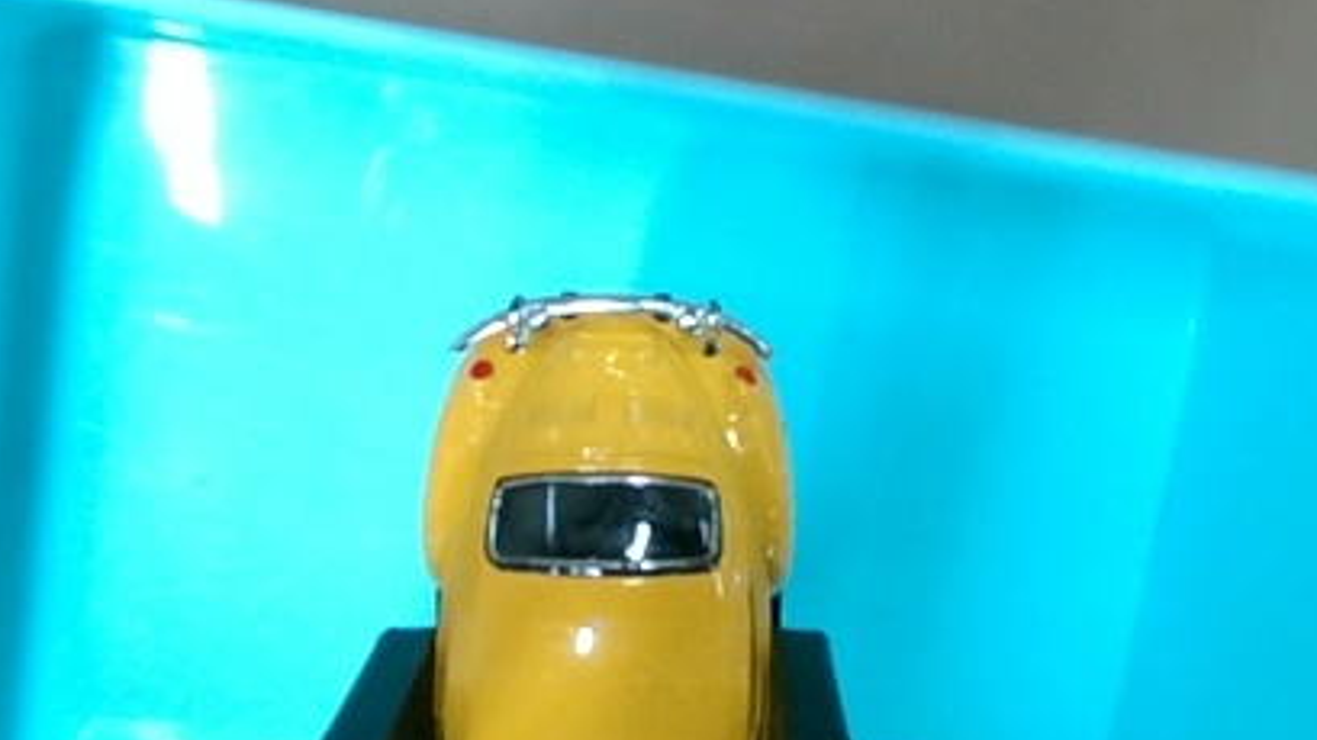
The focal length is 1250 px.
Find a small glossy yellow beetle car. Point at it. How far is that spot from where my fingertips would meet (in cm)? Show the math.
Where the fingertips would meet: at (601, 700), depth ≈ 16.4 cm
Small glossy yellow beetle car: at (610, 490), depth ≈ 13.9 cm
Ahead = object depth - fingertip depth = 13.9 - 16.4 = -2.5 cm
Right of the fingertips ≈ 0.3 cm
Down from the fingertips ≈ -3.3 cm
Distance = √(ahead² + right² + down²) = √((-2.5)² + 0.3² + (-3.3)²) = 4.2 cm
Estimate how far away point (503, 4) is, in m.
0.30
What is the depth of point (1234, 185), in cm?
21.9
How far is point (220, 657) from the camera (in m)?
0.31
